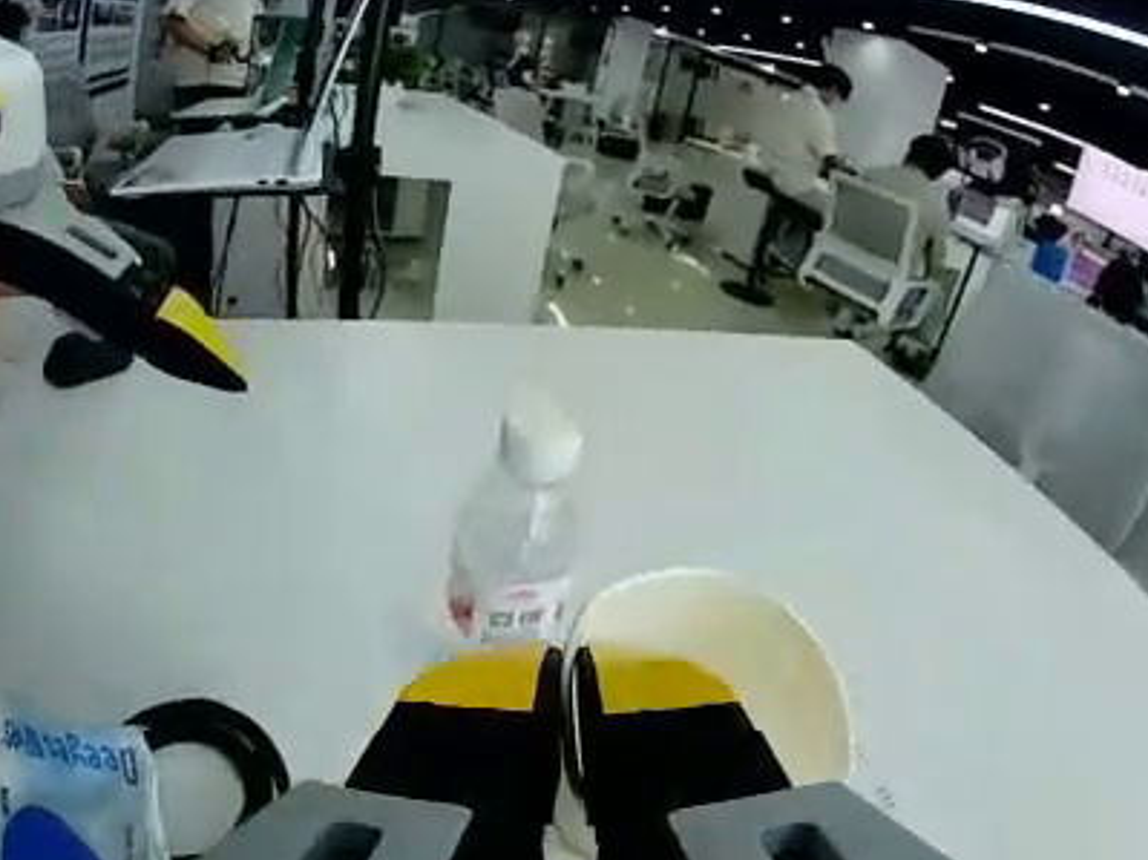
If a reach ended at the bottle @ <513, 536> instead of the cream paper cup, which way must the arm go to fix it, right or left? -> Right
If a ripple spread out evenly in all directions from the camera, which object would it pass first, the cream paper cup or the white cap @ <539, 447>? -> The cream paper cup
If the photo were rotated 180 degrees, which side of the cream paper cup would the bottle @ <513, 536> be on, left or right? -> Right
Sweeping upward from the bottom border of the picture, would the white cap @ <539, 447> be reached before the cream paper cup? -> No
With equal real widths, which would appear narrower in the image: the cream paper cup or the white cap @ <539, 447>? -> The white cap
